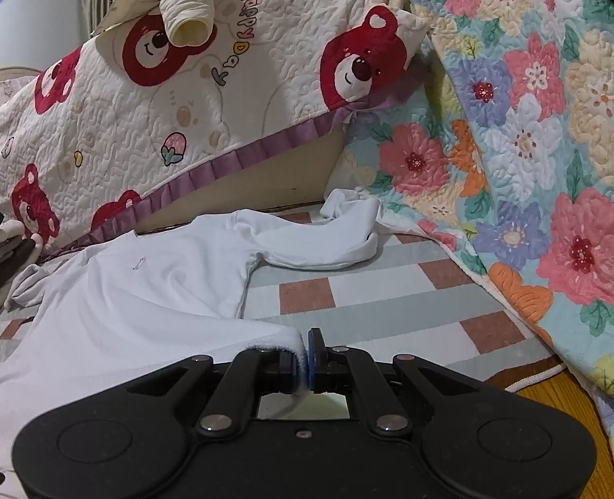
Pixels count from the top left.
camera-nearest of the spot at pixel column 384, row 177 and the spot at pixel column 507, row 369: The spot at pixel column 507, row 369.
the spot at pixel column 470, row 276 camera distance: 36.7 cm.
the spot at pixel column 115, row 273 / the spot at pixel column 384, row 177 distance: 59.1 cm.
